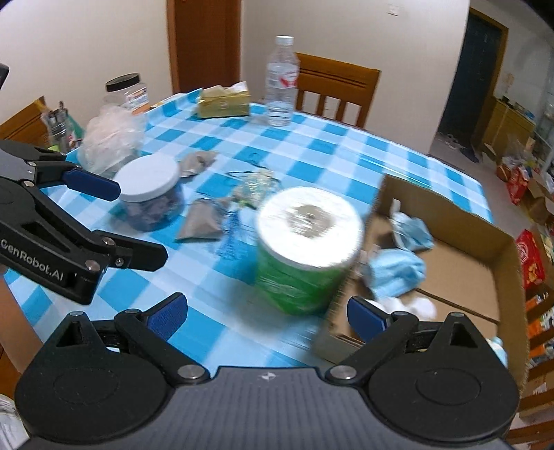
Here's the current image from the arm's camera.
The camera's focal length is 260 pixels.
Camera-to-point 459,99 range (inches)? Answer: 95.6 in
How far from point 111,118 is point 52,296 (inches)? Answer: 13.0 in
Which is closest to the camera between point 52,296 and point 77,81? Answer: point 52,296
